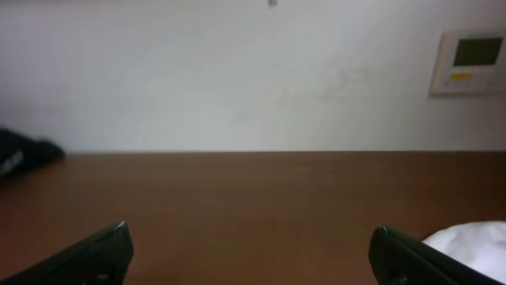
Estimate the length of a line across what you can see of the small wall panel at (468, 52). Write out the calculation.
Physical size ≈ 13.1 cm
Edge pixels: (468, 30), (468, 93)
Apparent size = 93 - 30 = 63 px
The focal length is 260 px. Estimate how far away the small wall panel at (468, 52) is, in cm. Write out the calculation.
Distance = focal length * physical size / apparent size = 260 * 13.1 / 63 = 54.1 cm
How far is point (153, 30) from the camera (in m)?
0.56
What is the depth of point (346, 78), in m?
0.57
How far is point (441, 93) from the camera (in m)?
0.56
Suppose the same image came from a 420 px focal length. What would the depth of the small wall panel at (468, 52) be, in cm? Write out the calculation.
Distance = focal length * physical size / apparent size = 420 * 13.1 / 63 = 87.3 cm
